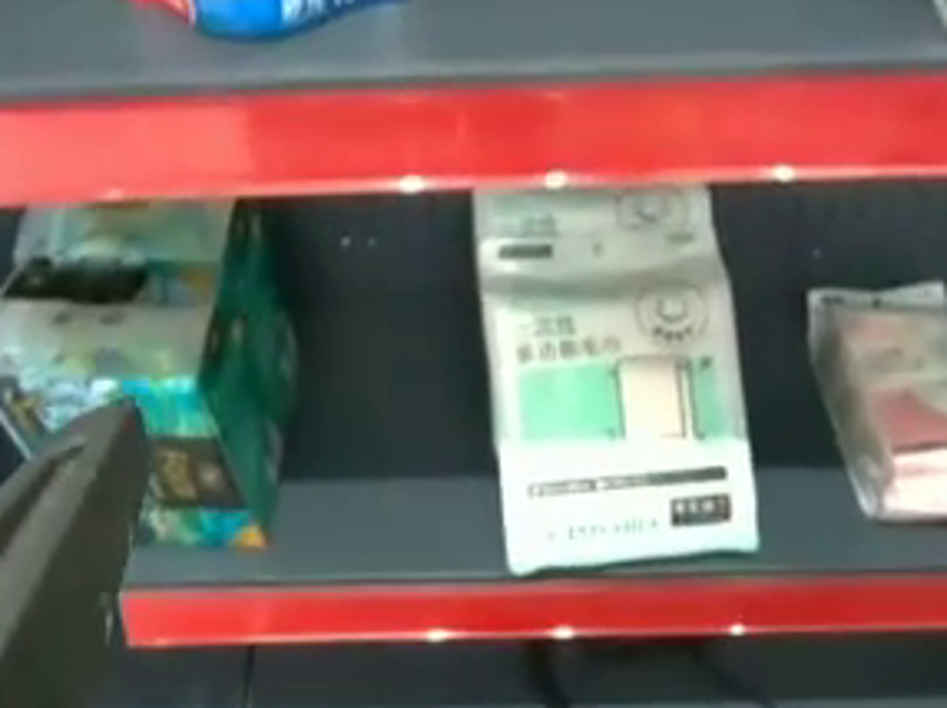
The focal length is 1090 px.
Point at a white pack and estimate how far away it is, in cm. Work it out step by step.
Position in the image: (620, 438)
Edge pixels: (493, 384), (736, 360)
Size in the image = √((736 - 493)² + (384 - 360)²) = 244 px
Actual size ≈ 16.8 cm
Depth = focal length × actual size / size in the image = 1090 × 16.8 / 244 = 75.0 cm
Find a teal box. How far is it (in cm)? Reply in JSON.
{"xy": [137, 312], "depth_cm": 61.7}
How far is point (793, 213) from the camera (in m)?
0.85
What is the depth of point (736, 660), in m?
1.11
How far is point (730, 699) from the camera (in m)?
1.09
